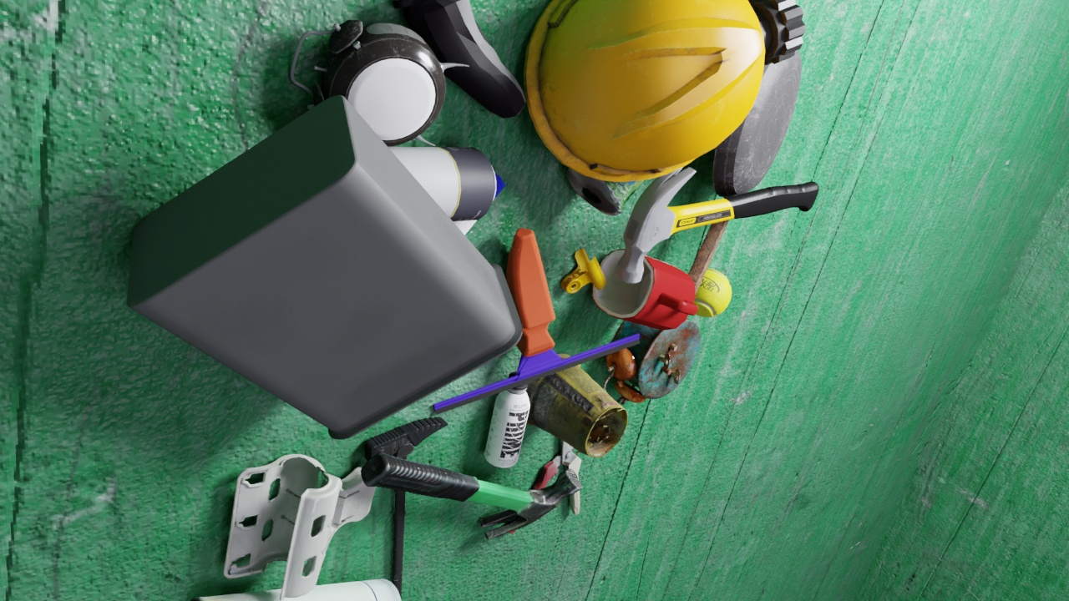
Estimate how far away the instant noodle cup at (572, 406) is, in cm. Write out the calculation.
Edges: (539, 379), (611, 449)
Physical size across the line of sight ≈ 12.0 cm
Size in pixels = sqrt((611 - 539)^2 + (449 - 379)^2) = 100 px
Focal length ≈ 770 px
Distance = focal length * physical size / size in pixels = 770 * 12.0 / 100 = 92.4 cm
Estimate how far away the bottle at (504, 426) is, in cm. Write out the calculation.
Edges: (517, 387), (500, 468)
Physical size across the line of sight ≈ 9.7 cm
Size in pixels = sqrt((517 - 500)^2 + (468 - 387)^2) = 83 px
Distance = focal length * physical size / size in pixels = 770 * 9.7 / 83 = 90.0 cm
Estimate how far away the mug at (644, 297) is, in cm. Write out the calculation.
Edges: (600, 266), (695, 294)
Physical size across the line of sight ≈ 11.8 cm
Size in pixels = sqrt((695 - 600)^2 + (294 - 266)^2) = 99 px
Distance = focal length * physical size / size in pixels = 770 * 11.8 / 99 = 91.8 cm
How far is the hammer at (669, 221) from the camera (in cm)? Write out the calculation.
Edges: (617, 270), (818, 185)
Physical size across the line of sight ≈ 25.1 cm
Size in pixels = sqrt((818 - 617)^2 + (270 - 185)^2) = 218 px
Distance = focal length * physical size / size in pixels = 770 * 25.1 / 218 = 88.7 cm
